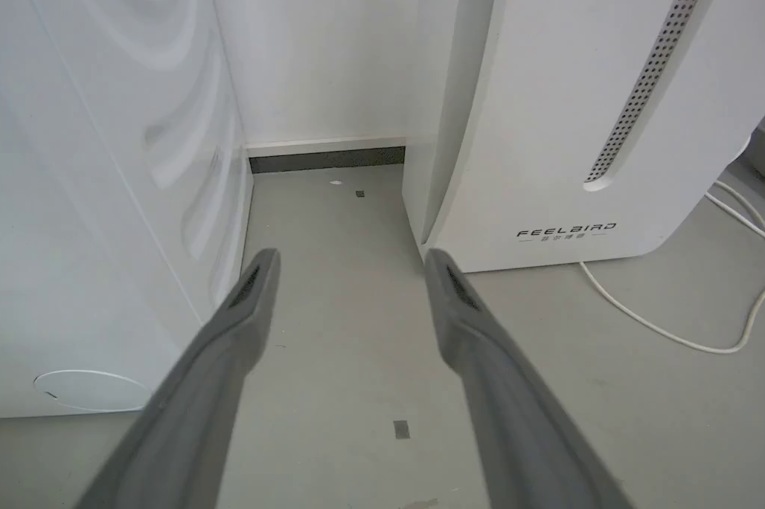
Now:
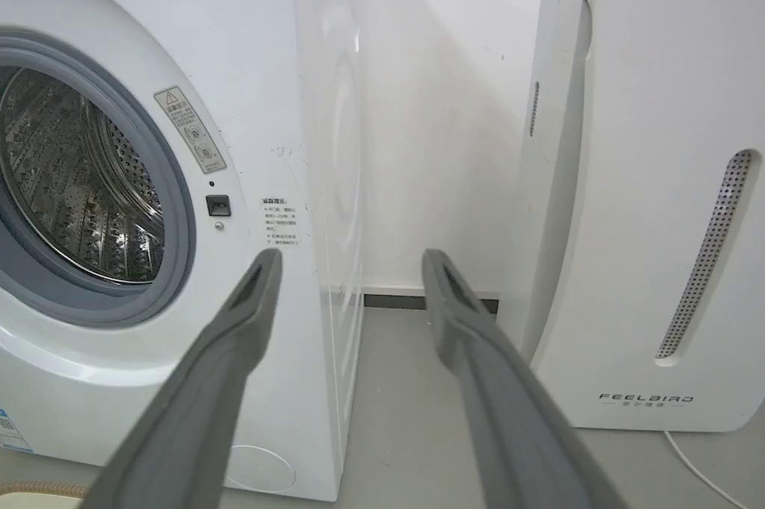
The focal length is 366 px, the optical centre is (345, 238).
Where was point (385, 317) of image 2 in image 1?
[280, 180]
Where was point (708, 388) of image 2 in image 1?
[634, 211]
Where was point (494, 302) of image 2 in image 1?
[401, 148]
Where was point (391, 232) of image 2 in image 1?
[267, 67]
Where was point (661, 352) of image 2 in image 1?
[590, 175]
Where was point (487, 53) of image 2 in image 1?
out of view
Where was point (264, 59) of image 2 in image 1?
out of view
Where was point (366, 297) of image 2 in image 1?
[252, 161]
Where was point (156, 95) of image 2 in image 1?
out of view
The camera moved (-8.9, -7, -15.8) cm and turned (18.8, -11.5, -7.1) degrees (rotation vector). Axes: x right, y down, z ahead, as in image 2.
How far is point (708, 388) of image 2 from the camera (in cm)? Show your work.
Same point in image 1: (634, 211)
Lens distortion: too large to triangulate
Depth ≈ 53.8 cm
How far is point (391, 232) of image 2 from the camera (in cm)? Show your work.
Same point in image 1: (267, 67)
Lens distortion: small
With the camera's turn undone = (267, 67) rotated by (-18.8, 11.5, 7.1) degrees = (358, 197)
Parallax in y = 197 - 232 = -35 px
Pixels from centre = 197 - 238 = -41 px
Depth = (focal length × move down - pixels from centre × move ahead) / parallax = (366 × (-7) - (-41) × (-15.8)) / (-35) = (-2562 - 647.8) / (-35) = -3209.8 / (-35) = 91.7 cm
